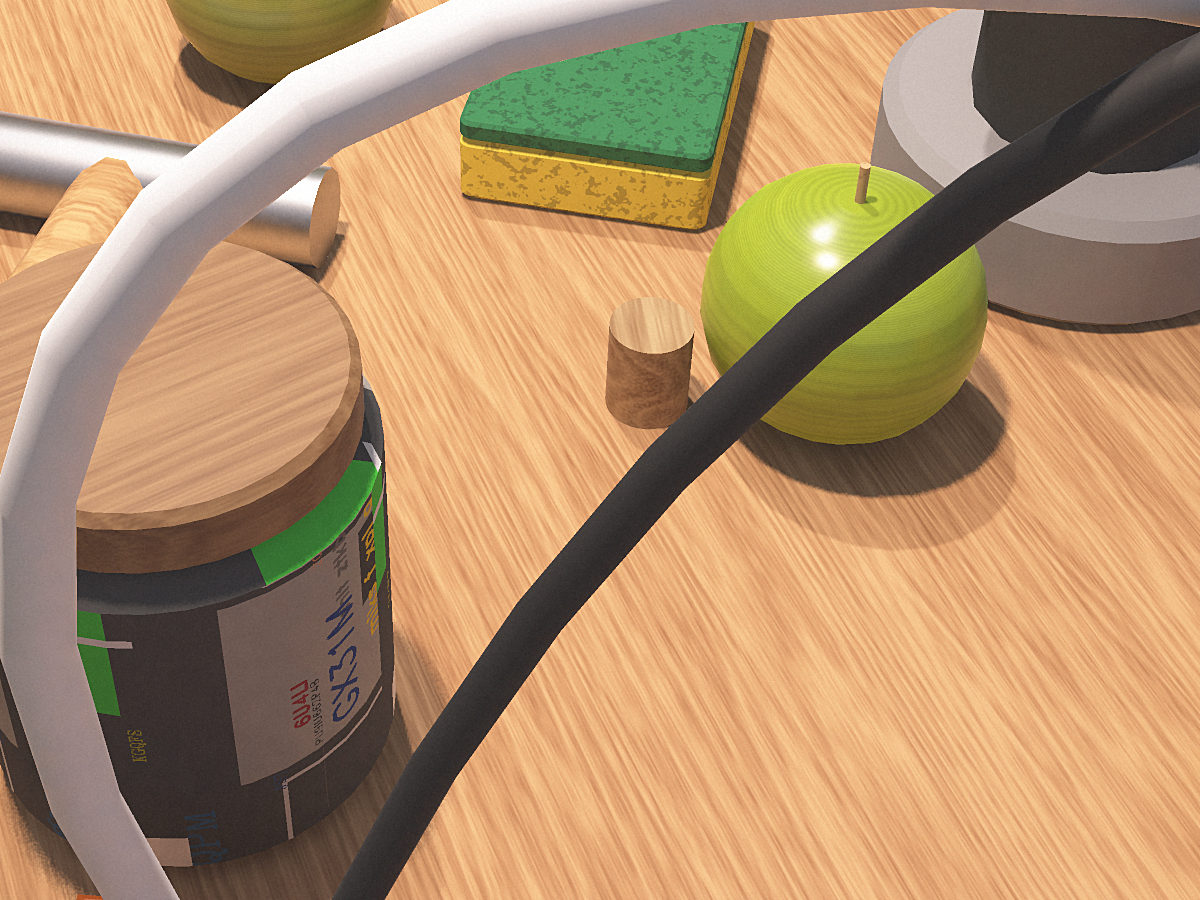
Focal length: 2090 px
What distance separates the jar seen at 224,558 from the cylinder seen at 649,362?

Around 163 millimetres, point to point.

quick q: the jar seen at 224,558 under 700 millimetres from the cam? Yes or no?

Yes.

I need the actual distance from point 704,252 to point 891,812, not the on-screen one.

It comes to 186 millimetres.

